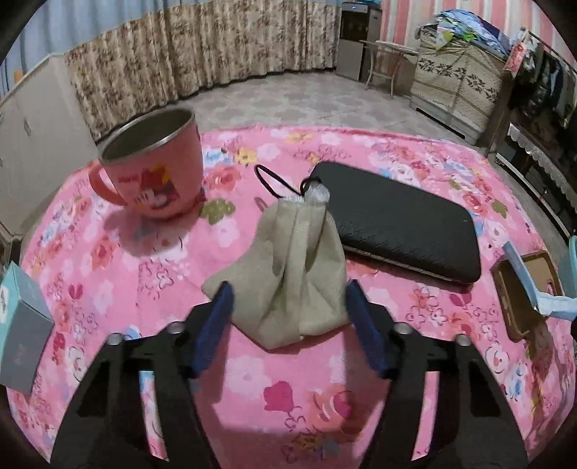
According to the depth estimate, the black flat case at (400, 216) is 5.9in from the camera.
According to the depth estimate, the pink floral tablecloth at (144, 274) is 5.3in from the camera.
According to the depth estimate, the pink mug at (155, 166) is 4.6in from the camera.
